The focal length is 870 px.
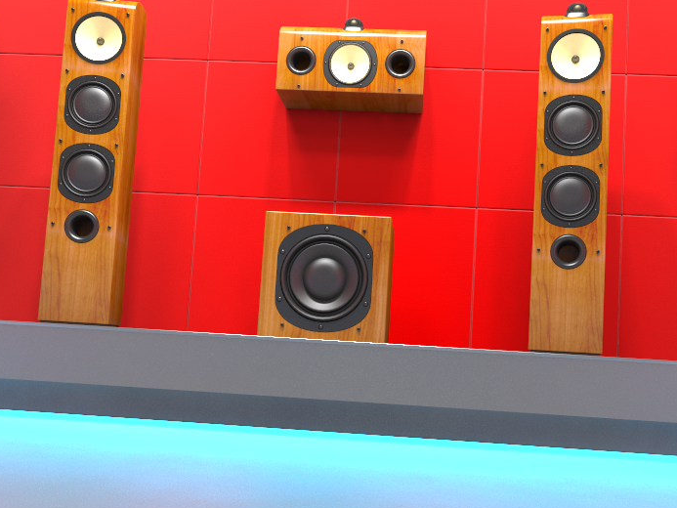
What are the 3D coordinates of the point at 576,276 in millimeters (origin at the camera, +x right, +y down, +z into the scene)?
(678, 65, 2456)

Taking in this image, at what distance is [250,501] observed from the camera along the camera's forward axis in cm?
129

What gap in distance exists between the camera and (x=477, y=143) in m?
3.06

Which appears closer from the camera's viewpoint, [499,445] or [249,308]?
[499,445]

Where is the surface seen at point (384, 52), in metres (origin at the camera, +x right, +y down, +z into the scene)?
(0.15, -0.67, 2.89)

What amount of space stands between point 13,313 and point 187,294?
0.64 metres

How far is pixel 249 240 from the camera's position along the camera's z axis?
3.09 m

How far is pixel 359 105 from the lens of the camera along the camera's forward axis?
303cm

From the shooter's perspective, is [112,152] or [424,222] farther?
[424,222]

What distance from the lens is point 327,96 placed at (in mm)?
2951

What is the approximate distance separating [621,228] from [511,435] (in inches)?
39.1

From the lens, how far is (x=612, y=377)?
2.17 m

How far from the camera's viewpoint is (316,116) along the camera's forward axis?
3.12 metres

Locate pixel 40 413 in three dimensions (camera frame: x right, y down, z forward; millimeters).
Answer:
(-836, 448, 2435)

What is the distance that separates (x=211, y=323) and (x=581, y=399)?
4.59 ft

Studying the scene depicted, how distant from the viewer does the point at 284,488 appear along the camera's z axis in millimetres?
1417

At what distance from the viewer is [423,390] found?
220 cm

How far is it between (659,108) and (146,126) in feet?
6.01

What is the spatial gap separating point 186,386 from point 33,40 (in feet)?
5.52

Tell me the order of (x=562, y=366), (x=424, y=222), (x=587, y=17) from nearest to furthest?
1. (x=562, y=366)
2. (x=587, y=17)
3. (x=424, y=222)

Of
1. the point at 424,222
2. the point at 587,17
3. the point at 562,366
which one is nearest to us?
the point at 562,366

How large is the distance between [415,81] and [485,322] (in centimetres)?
86

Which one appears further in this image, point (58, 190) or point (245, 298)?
point (245, 298)
